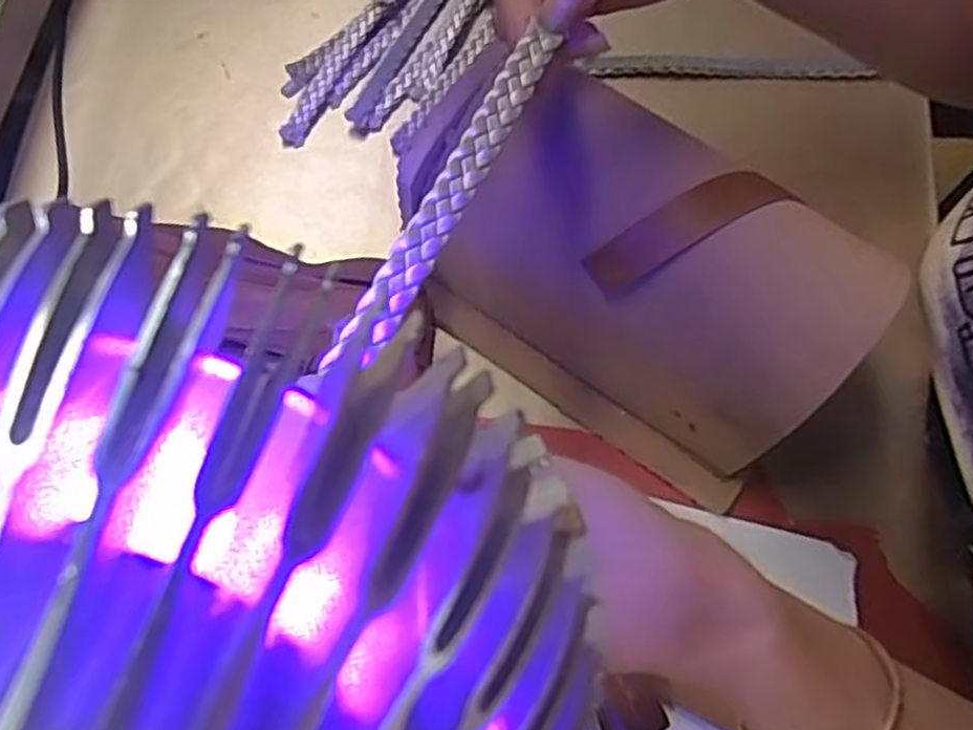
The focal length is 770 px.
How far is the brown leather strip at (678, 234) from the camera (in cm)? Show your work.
Opposite edges: (590, 278), (771, 180)
True span: about 8.6 cm
Apparent span = sqrt((771 - 590)^2 + (278 - 180)^2) = 206 px
Distance from the camera = focal length * true span / apparent span = 770 * 8.6 / 206 = 32.1 cm
